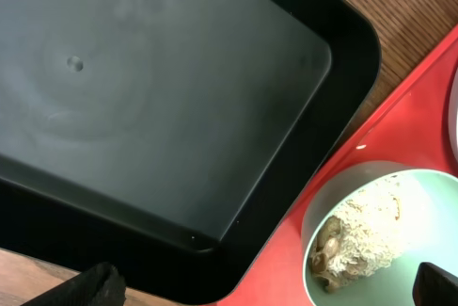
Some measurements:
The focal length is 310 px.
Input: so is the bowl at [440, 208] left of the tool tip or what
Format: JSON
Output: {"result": false}
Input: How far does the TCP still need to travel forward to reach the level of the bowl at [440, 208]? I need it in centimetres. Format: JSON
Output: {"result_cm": 10.7}
